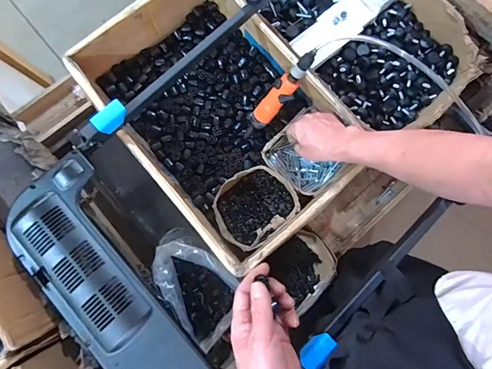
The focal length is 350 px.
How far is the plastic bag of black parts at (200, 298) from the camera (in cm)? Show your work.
Edges: (155, 250), (230, 324)
Real size ≈ 18.8 cm
Size in pixels = √((230 − 155)² + (324 − 250)²) = 105 px
Depth = focal length × real size / size in pixels = 350 × 18.8 / 105 = 62.7 cm
